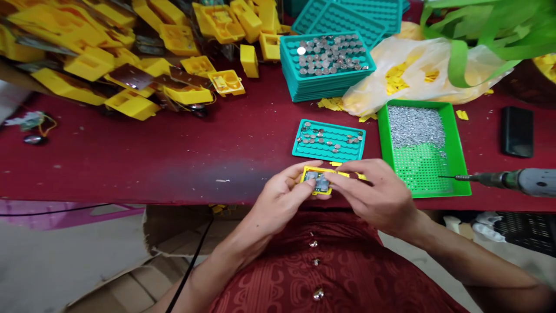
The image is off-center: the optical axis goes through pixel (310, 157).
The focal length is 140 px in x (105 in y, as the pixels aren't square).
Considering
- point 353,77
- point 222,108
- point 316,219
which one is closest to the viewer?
point 353,77

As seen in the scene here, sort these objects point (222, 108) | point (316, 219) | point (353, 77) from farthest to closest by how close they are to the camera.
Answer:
1. point (316, 219)
2. point (222, 108)
3. point (353, 77)

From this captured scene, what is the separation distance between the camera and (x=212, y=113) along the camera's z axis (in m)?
0.254

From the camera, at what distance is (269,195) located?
16.1 centimetres

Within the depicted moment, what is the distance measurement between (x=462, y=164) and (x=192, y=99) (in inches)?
19.13

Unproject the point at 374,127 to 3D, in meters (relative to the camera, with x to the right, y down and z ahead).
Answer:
(0.134, -0.083, 0.292)

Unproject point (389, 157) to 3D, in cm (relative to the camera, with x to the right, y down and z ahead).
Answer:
(14.1, -0.2, 25.0)

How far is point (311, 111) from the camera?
279 millimetres

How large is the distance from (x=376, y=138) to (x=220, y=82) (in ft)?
1.044

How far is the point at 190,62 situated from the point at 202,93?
98 millimetres

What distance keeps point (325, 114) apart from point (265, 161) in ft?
0.559

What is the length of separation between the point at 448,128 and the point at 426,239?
285 mm

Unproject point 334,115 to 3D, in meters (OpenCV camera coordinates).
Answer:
(0.049, -0.113, 0.285)

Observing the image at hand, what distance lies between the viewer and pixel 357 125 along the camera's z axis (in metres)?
0.284

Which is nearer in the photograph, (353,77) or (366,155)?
(353,77)

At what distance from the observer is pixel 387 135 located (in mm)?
259

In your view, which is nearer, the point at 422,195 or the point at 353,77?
the point at 353,77

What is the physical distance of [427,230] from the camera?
15.6 centimetres

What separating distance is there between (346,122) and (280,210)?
0.787ft

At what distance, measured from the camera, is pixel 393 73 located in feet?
1.010

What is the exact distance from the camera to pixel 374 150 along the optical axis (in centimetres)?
28.1

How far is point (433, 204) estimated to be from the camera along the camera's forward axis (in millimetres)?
281
